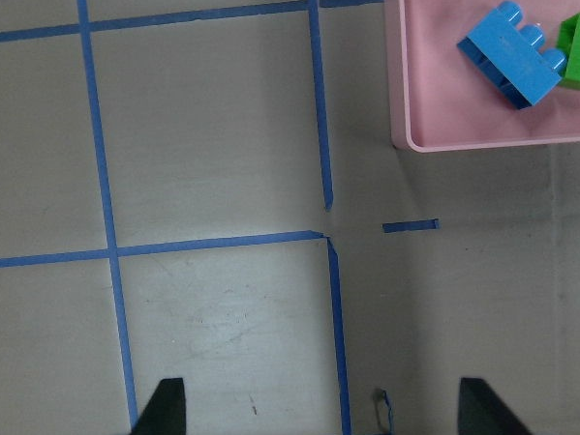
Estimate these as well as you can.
Q1. How far from the spot at pixel (95,203) is the spot at pixel (272,191)? (in mm)
A1. Around 194 millimeters, point to point.

Q2. Depth of the spot at pixel (503,354) from the viewer? (in mm)
A2. Depth: 495 millimeters.

Q3. How far would I have to move to get from the spot at pixel (12,410) to the spot at pixel (82,186) in a straight line? (in mm)
A3. It comes to 275 millimeters.

Q4. Could you estimate how far the spot at pixel (82,186) is from the camera? (in mm)
A4. That's 489 millimeters.

Q5. What's the depth of the spot at pixel (95,203) in this frame? (in mm)
A5. Somewhere near 490 millimeters.

Q6. How far does the camera sit from the spot at pixel (272,191)? (in mm)
A6. About 485 millimeters from the camera.

